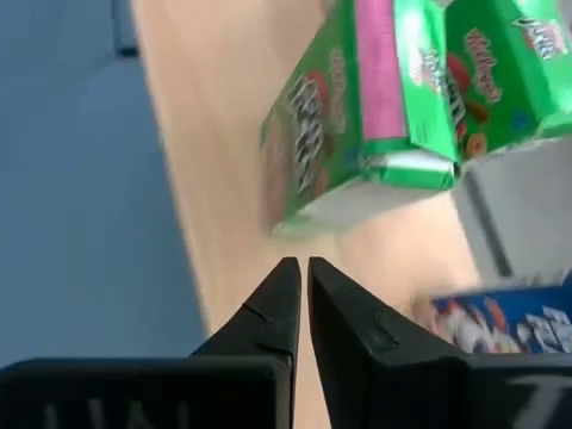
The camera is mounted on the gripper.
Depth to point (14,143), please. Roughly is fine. 33 centimetres.
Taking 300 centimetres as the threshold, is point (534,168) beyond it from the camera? No.
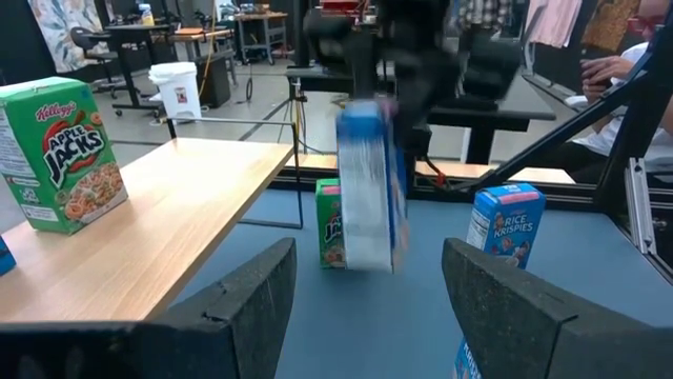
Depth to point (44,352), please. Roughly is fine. 4 centimetres.
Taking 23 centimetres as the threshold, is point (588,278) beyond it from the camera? Yes.
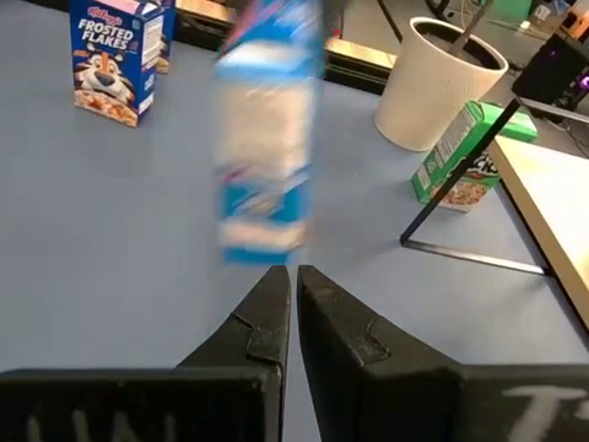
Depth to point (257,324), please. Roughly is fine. 7 centimetres.
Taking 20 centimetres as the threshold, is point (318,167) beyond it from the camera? Yes.
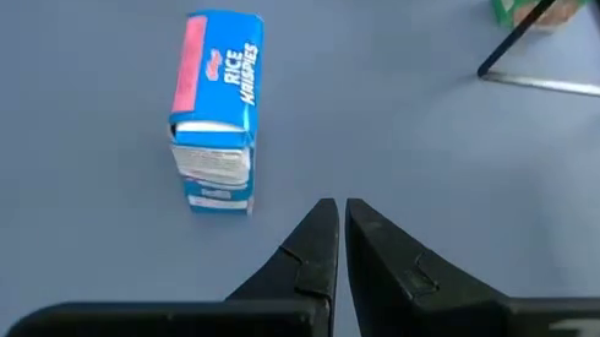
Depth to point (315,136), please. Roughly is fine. 33 centimetres.
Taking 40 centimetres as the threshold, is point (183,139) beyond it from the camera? No.
